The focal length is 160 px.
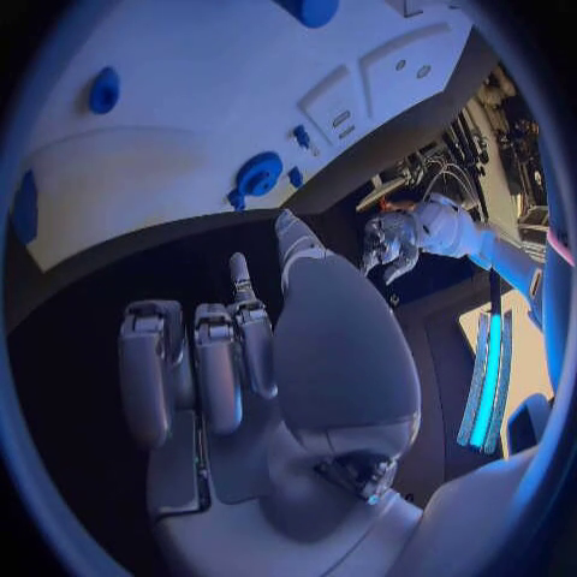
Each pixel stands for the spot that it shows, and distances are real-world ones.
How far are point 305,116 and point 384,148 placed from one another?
0.29 meters

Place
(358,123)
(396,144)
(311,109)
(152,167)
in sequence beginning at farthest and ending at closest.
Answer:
(396,144) → (358,123) → (311,109) → (152,167)

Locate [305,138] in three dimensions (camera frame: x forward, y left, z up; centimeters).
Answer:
(14.2, -2.3, 12.6)

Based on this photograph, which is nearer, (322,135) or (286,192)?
(322,135)

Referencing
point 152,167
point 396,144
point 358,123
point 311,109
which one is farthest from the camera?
point 396,144

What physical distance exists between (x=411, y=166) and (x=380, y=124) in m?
1.38

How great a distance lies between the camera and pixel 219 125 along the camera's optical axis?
9.3cm

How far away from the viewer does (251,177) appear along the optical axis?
165 mm

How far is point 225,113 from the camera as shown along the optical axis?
0.09 meters

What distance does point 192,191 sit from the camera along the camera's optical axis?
14.4 cm

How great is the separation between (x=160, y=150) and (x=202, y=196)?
0.08 m

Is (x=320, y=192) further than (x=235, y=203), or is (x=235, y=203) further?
(x=320, y=192)

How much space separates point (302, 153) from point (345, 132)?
6.4cm

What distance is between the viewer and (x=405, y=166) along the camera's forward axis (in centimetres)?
105.0

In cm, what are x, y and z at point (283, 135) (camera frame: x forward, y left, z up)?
(14.2, 0.1, 12.9)

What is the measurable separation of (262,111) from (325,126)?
0.08 metres

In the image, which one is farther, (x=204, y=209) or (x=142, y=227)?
(x=204, y=209)

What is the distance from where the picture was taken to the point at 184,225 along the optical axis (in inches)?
8.17

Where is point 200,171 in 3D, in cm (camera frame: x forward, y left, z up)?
(12.5, 7.9, 8.8)

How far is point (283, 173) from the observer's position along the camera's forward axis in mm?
219

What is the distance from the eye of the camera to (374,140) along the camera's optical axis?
0.23 metres

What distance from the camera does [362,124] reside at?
16.6cm

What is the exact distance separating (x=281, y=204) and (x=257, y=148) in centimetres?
21.0
